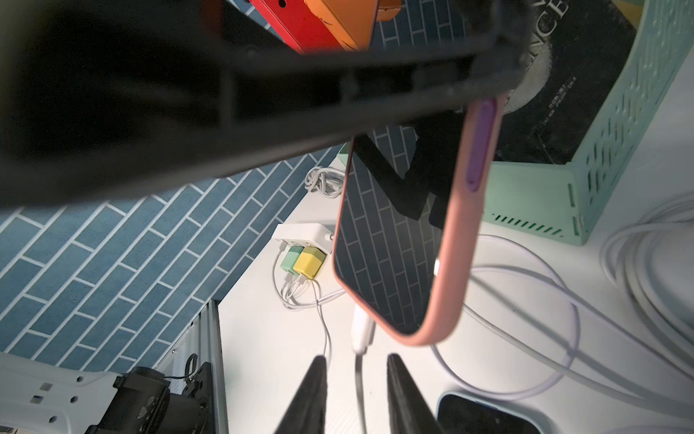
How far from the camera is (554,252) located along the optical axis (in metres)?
0.218

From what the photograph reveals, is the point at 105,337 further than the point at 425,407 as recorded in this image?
Yes

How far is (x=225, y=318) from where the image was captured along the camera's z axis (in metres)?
0.535

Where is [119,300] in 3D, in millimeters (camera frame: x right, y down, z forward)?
(-506, 154, 531)

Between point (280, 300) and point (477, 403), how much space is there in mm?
317

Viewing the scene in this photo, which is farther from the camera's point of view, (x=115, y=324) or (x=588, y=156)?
(x=115, y=324)

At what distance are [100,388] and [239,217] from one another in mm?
390

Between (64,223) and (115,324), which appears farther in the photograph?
(115,324)

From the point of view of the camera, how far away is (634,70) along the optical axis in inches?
6.96

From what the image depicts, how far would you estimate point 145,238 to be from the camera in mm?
528

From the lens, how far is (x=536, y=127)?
0.671 feet

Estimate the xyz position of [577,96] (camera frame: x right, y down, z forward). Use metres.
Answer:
(0.189, -0.100, 0.203)

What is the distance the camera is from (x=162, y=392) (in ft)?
1.120

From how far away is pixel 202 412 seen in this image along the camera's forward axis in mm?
370

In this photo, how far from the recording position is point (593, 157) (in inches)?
6.76

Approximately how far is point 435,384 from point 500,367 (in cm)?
5.6

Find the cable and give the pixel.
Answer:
(360, 391)

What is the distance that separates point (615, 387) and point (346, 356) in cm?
22.6
